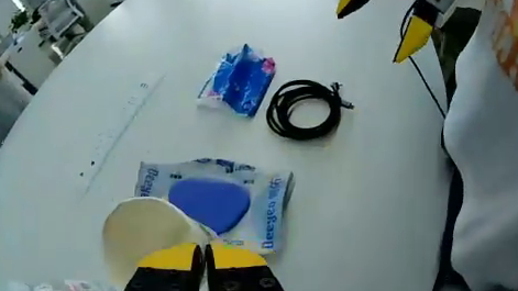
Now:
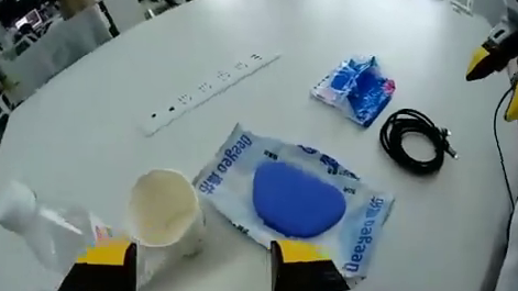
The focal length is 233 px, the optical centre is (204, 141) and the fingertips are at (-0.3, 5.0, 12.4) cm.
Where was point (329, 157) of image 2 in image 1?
[223, 160]
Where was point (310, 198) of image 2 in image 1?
[216, 200]
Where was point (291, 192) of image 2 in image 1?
[200, 202]
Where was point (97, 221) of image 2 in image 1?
[71, 281]
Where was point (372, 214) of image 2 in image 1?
[274, 195]
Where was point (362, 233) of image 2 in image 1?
[268, 214]
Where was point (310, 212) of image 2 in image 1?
[220, 212]
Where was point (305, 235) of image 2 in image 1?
[220, 232]
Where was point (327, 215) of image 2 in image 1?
[234, 209]
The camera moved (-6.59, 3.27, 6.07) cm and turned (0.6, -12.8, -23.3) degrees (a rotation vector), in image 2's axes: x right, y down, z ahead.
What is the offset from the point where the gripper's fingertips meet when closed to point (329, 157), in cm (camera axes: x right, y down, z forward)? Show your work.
In image 1: (223, 160)
Lens distortion: too large to triangulate
Depth: about 24.4 cm
Right of the camera: about 14.7 cm
Down from the camera: about 1.9 cm
From the fingertips = (right, down, depth) - fingertips = (14.7, 1.9, 24.4) - (-0.3, 5.0, 12.4) = (15.0, -3.1, 12.0) cm
Would closing now pinch that exact spot? no
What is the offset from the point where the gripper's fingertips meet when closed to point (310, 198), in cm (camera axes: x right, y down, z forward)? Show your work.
In image 1: (216, 200)
Lens distortion: too large to triangulate
Depth: about 22.3 cm
Right of the camera: about 11.3 cm
Down from the camera: about 6.0 cm
From the fingertips = (right, down, depth) - fingertips = (11.3, 6.0, 22.3) - (-0.3, 5.0, 12.4) = (11.6, 1.0, 9.9) cm
Would closing now pinch that exact spot? no
